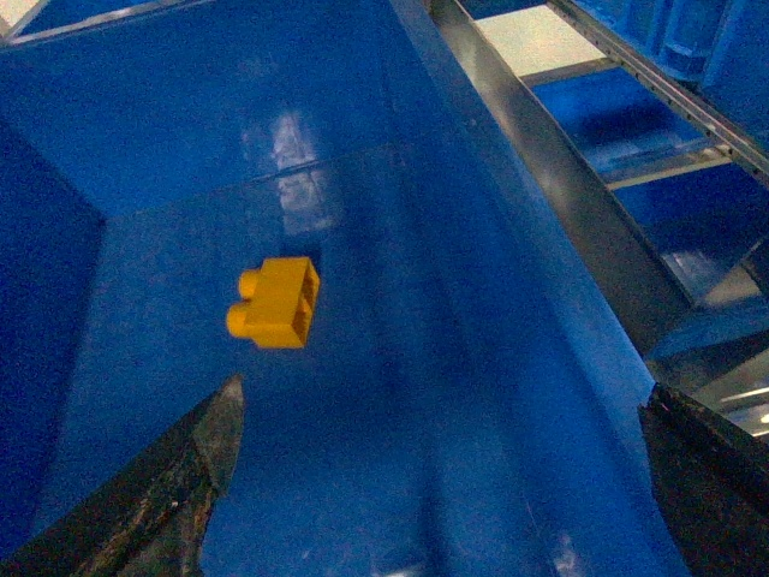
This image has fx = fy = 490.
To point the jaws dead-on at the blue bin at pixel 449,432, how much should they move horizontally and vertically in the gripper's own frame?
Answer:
right by 2.6 centimeters, down by 16.1 centimeters
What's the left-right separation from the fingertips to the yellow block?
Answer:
left by 9.3 centimeters
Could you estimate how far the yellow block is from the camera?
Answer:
36.1 centimeters
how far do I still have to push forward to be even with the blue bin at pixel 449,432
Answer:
14.8 centimeters
